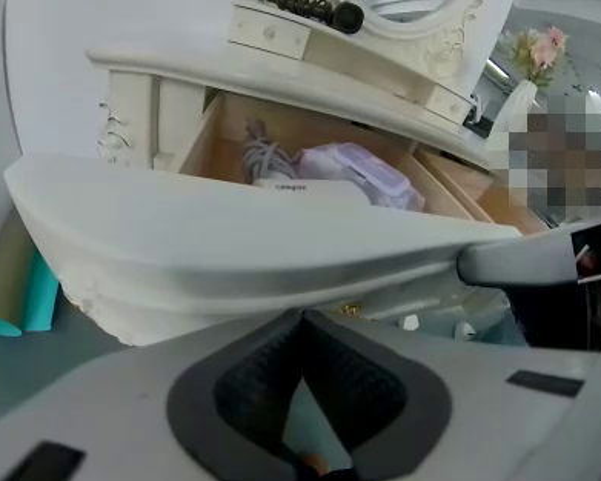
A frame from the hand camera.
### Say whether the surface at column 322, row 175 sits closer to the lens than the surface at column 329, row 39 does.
yep

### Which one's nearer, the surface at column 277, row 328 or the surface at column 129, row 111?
surface at column 277, row 328

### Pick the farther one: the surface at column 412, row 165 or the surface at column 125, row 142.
surface at column 412, row 165

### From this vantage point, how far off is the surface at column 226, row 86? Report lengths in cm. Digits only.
19.7

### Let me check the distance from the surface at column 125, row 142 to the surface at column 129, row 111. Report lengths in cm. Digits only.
4.5

